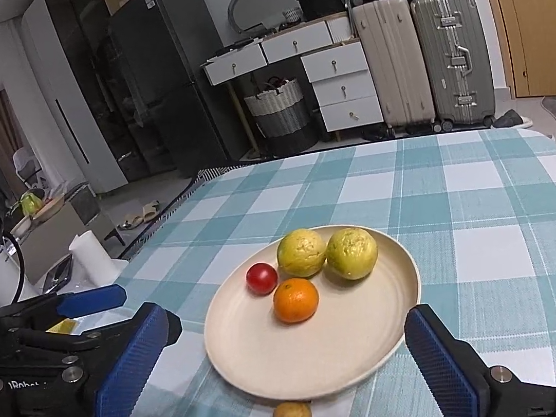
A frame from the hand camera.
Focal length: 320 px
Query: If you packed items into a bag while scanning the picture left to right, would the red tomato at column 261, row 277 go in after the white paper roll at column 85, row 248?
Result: yes
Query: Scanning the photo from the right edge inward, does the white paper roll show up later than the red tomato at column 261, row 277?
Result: yes
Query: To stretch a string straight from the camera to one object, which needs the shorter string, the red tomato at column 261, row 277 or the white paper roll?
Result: the red tomato
